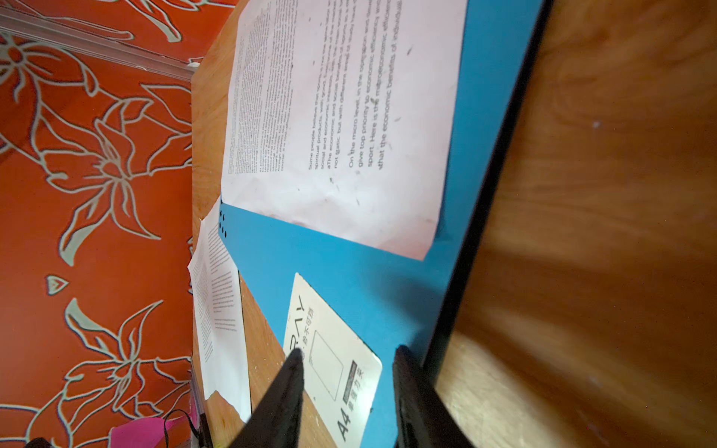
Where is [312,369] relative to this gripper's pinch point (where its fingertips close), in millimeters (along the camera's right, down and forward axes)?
(-21, 32, 50)

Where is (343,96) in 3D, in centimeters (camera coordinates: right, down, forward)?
(-0.4, -5.8, 12.9)

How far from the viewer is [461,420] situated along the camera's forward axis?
0.322 ft

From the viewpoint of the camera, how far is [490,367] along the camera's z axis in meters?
0.089

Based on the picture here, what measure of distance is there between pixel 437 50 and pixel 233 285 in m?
0.356

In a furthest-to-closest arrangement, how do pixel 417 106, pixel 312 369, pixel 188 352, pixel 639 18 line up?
pixel 188 352 → pixel 312 369 → pixel 417 106 → pixel 639 18

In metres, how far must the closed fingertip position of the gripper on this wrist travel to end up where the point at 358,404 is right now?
0.035

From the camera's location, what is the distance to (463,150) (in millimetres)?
83

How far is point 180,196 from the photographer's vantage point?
0.674 meters

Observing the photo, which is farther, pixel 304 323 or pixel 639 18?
pixel 304 323

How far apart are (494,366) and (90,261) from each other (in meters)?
0.825

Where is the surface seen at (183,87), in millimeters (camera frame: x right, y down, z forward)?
(-424, -309, 642)

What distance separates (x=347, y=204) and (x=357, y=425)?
0.095 m

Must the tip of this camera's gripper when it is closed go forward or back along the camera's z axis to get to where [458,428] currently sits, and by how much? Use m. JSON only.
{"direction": "back", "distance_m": 0.035}

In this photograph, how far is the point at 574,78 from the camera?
71 mm

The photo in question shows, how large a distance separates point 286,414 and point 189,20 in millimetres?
569

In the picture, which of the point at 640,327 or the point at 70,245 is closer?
the point at 640,327

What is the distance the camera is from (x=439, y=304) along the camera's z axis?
0.087m

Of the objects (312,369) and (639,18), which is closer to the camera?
(639,18)

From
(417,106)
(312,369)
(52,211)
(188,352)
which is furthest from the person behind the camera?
(188,352)

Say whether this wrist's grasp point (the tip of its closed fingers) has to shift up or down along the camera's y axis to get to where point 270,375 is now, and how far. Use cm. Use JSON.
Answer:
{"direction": "down", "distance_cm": 9.9}

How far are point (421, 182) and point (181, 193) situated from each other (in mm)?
754

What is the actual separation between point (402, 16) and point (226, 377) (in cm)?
48.2

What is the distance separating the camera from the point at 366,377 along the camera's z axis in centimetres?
11.1

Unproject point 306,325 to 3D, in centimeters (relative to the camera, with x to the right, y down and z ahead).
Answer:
(-2.6, 6.1, 15.0)

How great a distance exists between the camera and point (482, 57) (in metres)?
0.080

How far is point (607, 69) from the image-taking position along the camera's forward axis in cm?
6.6
